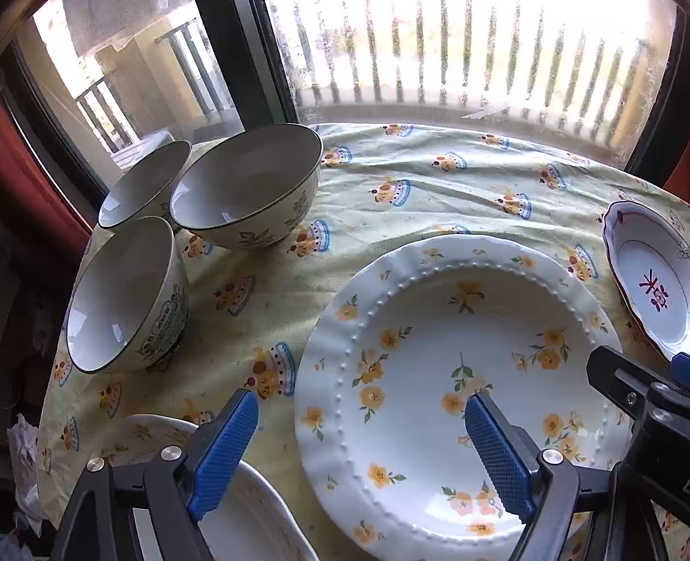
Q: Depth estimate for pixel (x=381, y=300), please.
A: 171mm
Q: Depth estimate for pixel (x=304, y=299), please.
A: 214mm
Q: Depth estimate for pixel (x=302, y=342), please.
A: 191mm
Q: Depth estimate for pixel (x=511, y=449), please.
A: 67mm
